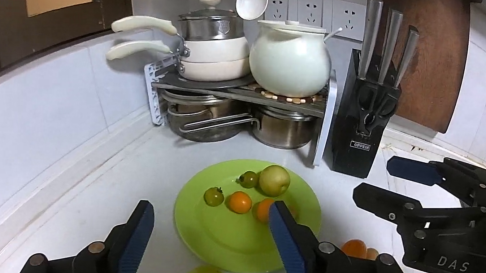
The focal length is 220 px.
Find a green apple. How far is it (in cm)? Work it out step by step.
Location: (272, 180)
Edges: (263, 169), (285, 191)
Size in the image = sqrt((285 - 263)^2 + (191 - 169)^2) = 31 px
Actual size ≈ 5.0 cm
Distance from the camera = focal length * actual size / size in the image = 220 * 5.0 / 31 = 35.5 cm
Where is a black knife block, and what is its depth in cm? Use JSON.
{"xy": [355, 150], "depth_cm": 36.0}
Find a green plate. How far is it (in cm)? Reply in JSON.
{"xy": [232, 242], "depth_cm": 28.8}
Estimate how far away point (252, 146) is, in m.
0.485
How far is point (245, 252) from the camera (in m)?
0.271
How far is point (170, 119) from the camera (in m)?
0.514
